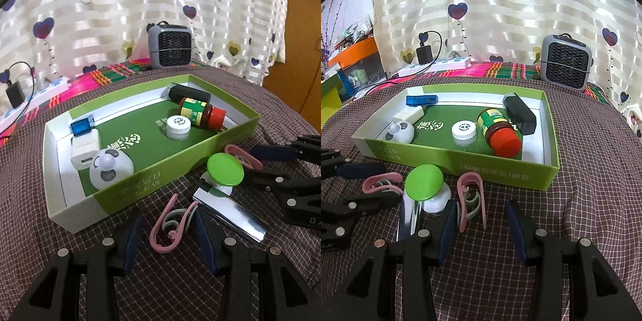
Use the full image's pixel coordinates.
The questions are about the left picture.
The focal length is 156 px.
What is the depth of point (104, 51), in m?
0.341
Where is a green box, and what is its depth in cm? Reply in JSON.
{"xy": [175, 174], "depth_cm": 13.4}
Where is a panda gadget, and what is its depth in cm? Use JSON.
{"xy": [111, 168], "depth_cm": 12.3}
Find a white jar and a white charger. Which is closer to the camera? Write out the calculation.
White jar: at (177, 126), depth ≈ 16.0 cm
White charger: at (84, 149), depth ≈ 13.5 cm
Depths: 13.5 < 16.0
Closer: white charger
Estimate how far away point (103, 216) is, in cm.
11.3
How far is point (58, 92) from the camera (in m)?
0.281
